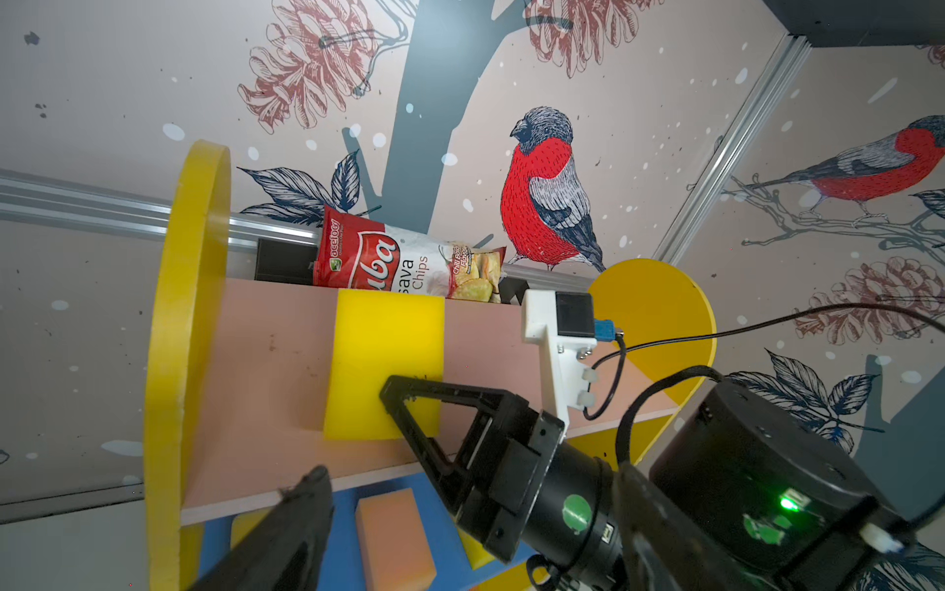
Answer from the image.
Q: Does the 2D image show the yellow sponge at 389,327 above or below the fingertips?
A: above
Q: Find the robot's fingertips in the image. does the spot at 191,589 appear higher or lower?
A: lower
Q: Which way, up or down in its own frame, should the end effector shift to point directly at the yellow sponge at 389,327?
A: down
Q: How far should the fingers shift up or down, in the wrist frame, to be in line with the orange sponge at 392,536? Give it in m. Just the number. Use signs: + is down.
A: +0.338
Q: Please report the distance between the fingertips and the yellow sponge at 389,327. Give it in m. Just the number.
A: 0.144
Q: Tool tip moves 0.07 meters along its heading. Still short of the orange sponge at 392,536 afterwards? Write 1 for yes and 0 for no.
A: 1
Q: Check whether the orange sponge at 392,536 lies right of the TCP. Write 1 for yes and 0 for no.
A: 0
